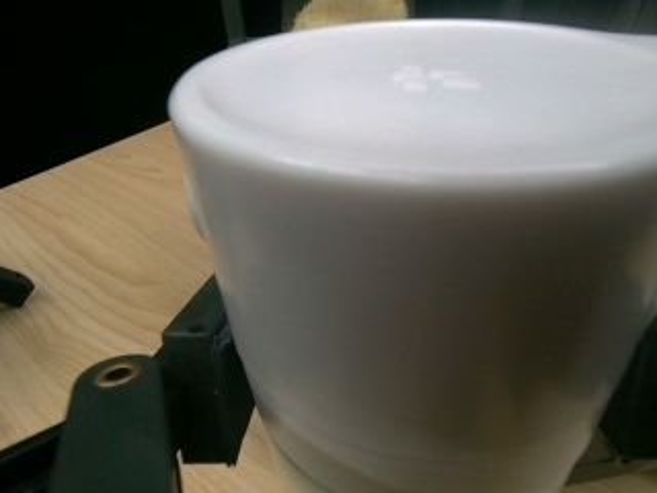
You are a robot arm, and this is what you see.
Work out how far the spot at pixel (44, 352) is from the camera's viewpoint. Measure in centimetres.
About 25.1 centimetres.
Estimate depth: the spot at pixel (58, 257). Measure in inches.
Approximately 12.2 inches.
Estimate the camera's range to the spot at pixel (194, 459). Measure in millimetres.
Estimated at 75 millimetres.
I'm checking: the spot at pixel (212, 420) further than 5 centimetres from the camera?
yes
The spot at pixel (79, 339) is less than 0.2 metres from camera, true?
no
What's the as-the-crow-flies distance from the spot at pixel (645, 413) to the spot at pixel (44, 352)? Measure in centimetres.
That's roughly 27.4 centimetres.
